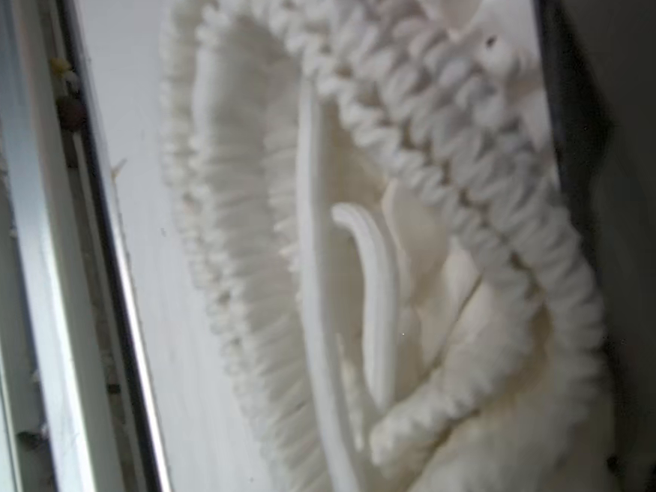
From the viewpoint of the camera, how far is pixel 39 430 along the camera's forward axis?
0.128 m

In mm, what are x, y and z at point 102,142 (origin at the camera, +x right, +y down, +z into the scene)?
(-59, -25, 144)

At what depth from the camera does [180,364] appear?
0.127 meters

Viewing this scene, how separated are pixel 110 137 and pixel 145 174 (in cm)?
1.4

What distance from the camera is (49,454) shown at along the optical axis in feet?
0.418

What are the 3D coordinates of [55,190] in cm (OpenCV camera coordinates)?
(-7.0, -1.3, 14.2)

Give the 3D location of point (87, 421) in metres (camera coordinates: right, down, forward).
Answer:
(-0.057, 0.040, 0.125)

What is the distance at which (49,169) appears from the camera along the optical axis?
0.143 meters

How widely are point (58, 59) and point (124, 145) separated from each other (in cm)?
3.3

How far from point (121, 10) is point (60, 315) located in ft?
0.260

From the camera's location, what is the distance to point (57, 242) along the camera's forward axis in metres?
0.137

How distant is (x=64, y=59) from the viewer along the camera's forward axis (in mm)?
152

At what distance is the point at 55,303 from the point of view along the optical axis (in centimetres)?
13.3

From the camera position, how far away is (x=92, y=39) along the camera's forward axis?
151mm

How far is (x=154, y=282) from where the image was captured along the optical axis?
132mm
